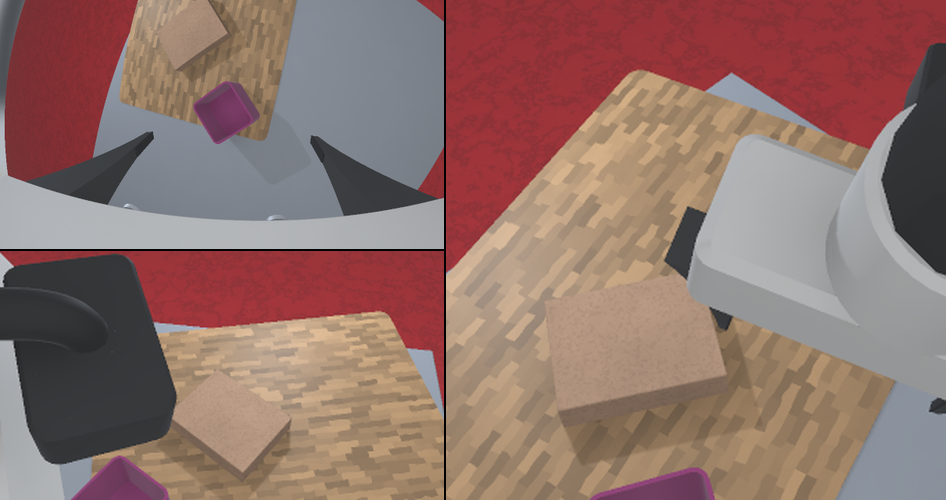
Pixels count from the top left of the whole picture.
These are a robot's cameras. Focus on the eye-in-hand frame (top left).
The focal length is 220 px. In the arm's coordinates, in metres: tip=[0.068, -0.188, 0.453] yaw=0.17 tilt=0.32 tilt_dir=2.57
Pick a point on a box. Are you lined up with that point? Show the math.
Box: at (192, 33)
Spot straight below the gripper: (280, 104)
Gap right in the image ≈ -0.198 m
Gap up in the image ≈ 0.159 m
Image right, in the arm's axes = (cos(yaw), sin(yaw)) = (cos(0.17), sin(0.17)) = (0.986, 0.169)
Image up, in the arm's axes = (-sin(yaw), cos(yaw)) = (-0.169, 0.986)
Move = gap right × image right + gap up × image up = -0.198 × (0.986, 0.169) + 0.159 × (-0.169, 0.986) = (-0.222, 0.123) m
Target = tip + move = (0.068, -0.188) + (-0.222, 0.123) = (-0.154, -0.065) m
Length of the move = √((-0.222)² + 0.123²) = 0.254 m
Lined up (within 0.02 m)? 0.254 ≥ 0.02, so no
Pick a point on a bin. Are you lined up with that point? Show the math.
Bin: at (225, 111)
Spot straight below the gripper: (280, 104)
Gap right in the image ≈ -0.124 m
Gap up in the image ≈ -0.020 m
Image right, in the arm's axes = (cos(yaw), sin(yaw)) = (cos(0.17), sin(0.17)) = (0.986, 0.169)
Image up, in the arm's axes = (-sin(yaw), cos(yaw)) = (-0.169, 0.986)
Move = gap right × image right + gap up × image up = -0.124 × (0.986, 0.169) + (-0.020) × (-0.169, 0.986) = (-0.119, -0.041) m
Target = tip + move = (0.068, -0.188) + (-0.119, -0.041) = (-0.051, -0.229) m
Length of the move = √((-0.119)² + (-0.041)²) = 0.126 m
Lined up (within 0.02 m)? 0.126 ≥ 0.02, so no
